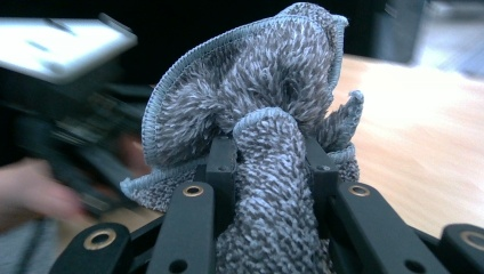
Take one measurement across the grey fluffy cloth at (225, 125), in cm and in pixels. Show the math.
True span ≈ 10.8 cm
Edges: (149, 102), (356, 166)
Span in pixels = √((356 - 149)² + (166 - 102)²) = 217 px
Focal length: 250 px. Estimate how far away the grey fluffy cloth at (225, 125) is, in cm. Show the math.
Depth = focal length × true span / span in pixels = 250 × 10.8 / 217 = 12.4 cm
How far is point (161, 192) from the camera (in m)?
0.12
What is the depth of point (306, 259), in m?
0.07
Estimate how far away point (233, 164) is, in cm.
8.5
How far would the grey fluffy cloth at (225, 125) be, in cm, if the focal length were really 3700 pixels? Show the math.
Depth = focal length × true span / span in pixels = 3700 × 10.8 / 217 = 184.1 cm
